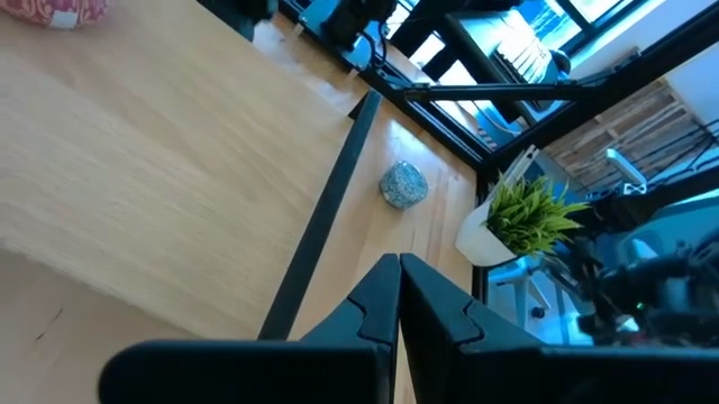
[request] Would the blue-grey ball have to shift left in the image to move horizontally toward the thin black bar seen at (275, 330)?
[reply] yes
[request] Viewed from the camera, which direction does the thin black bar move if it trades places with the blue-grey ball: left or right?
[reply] right
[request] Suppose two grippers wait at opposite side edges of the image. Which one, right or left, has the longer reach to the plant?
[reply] left
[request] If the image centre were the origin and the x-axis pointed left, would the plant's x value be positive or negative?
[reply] negative
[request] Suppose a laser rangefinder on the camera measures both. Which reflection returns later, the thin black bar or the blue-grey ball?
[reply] the blue-grey ball
